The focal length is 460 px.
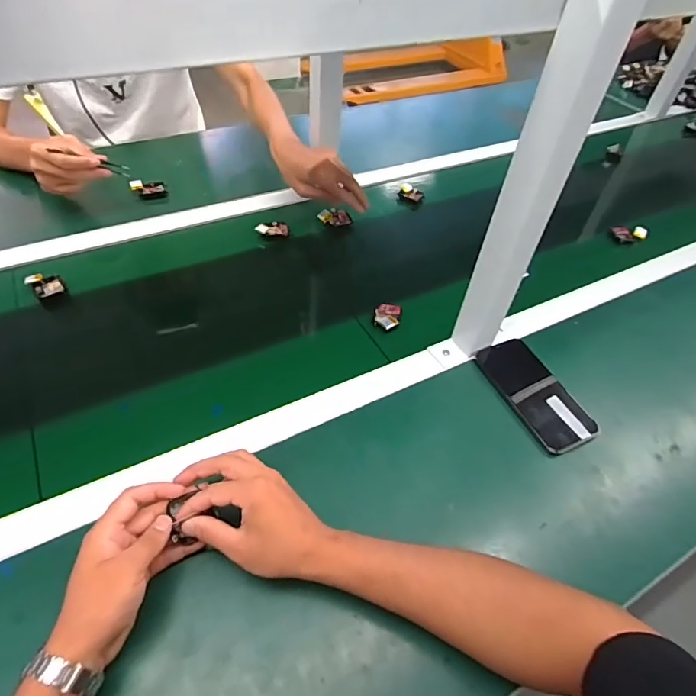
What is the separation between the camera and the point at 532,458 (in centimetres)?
51.3

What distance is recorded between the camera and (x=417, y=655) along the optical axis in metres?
0.387

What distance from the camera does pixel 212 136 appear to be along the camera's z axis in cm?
106.2

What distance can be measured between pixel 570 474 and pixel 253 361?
15.90 inches

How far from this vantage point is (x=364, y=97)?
243.5cm

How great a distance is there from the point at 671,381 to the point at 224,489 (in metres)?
0.571

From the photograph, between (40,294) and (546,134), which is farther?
(40,294)

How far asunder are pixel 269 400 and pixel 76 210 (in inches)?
20.57

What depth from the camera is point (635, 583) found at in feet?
1.489

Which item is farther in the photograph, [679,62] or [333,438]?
[679,62]

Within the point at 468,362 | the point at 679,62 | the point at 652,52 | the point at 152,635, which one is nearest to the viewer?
the point at 152,635

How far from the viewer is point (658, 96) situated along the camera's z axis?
3.547 feet

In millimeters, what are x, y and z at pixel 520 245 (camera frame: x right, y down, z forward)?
(179, -106, 482)

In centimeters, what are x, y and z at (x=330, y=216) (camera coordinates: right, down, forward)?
(-3.0, -22.1, 78.1)

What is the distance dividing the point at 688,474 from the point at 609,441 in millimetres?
87

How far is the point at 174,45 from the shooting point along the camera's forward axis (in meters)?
0.254

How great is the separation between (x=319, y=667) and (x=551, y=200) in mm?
467

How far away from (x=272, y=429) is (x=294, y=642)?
245 millimetres

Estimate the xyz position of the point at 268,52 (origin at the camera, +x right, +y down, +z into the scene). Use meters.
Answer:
(-0.048, -0.179, 0.281)

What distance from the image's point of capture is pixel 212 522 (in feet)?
1.282

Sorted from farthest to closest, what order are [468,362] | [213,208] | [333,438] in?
[213,208] > [468,362] > [333,438]

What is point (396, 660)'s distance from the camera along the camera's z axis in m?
0.385

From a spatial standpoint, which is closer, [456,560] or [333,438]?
[456,560]
